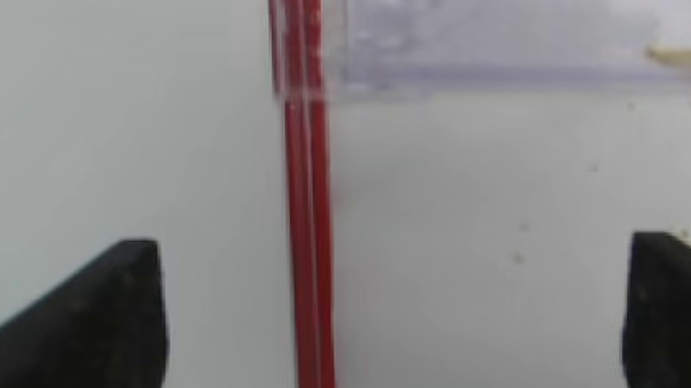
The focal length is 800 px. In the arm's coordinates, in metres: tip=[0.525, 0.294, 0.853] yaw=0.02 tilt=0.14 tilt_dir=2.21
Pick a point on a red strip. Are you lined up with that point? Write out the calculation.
Red strip: at (302, 148)
Spot straight below the gripper: (416, 134)
Error right in the image: about -0.029 m
Error up in the image: about -0.004 m
Image right, in the arm's axes = (cos(yaw), sin(yaw)) = (cos(0.02), sin(0.02)) = (1.000, 0.020)
Image up, in the arm's axes = (-sin(yaw), cos(yaw)) = (-0.020, 1.000)
Move = error right * image right + error up * image up = -0.029 * (1.000, 0.020) + (-0.004) * (-0.020, 1.000) = (-0.029, -0.005) m
New position = tip + move = (0.525, 0.294) + (-0.029, -0.005) = (0.496, 0.289) m
Length of the move = sqrt((-0.029)^2 + (-0.005)^2) = 0.029 m
Lined up (within 0.02 m)? 0.029 >= 0.02, so no
